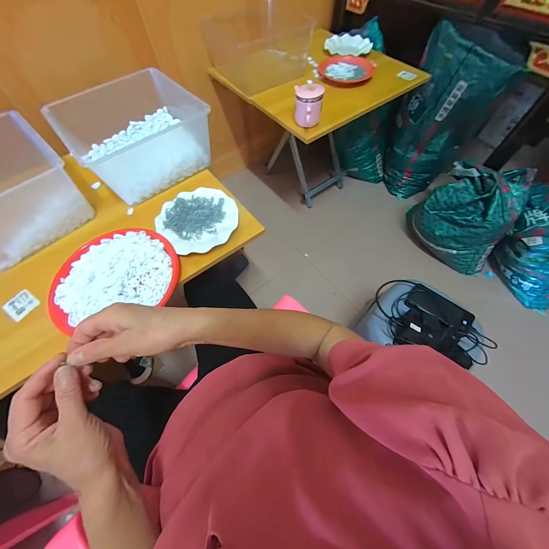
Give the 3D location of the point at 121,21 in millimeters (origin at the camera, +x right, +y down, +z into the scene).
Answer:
(-438, -727, 676)

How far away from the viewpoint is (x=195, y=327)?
0.859 ft

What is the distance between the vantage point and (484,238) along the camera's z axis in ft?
2.745

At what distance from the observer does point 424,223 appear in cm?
94.3

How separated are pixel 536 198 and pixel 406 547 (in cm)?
118.4

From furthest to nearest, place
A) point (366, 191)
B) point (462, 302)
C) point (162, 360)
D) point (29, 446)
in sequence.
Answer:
1. point (366, 191)
2. point (462, 302)
3. point (162, 360)
4. point (29, 446)

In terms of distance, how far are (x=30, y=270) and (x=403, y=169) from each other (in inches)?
53.99

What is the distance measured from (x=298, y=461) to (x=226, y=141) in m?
1.225

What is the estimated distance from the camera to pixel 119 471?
247 mm

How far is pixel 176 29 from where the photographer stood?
75.6cm

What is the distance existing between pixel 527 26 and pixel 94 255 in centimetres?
126.7

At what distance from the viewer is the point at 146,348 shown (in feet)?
0.783

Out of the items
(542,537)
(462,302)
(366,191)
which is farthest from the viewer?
(366,191)

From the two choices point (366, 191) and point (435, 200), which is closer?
point (435, 200)

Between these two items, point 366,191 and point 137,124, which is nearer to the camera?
point 137,124

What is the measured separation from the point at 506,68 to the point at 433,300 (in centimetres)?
77.4

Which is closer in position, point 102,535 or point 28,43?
point 102,535

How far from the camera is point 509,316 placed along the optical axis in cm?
94.2

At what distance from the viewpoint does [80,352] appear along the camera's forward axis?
23.7 centimetres

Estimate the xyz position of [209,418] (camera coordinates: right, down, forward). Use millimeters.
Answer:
(-88, 195, 319)

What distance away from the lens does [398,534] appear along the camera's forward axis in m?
0.140

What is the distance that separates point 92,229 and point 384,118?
47.24 inches

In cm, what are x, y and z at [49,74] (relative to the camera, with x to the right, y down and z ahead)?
(-61.7, -55.0, 64.7)
